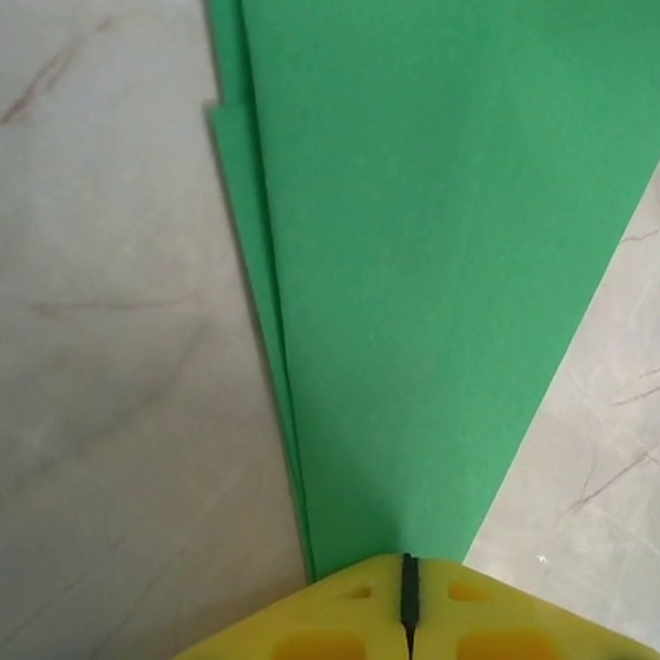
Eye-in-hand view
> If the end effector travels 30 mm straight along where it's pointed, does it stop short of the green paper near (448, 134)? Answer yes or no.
No.
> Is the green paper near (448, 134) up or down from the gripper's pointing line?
Up.
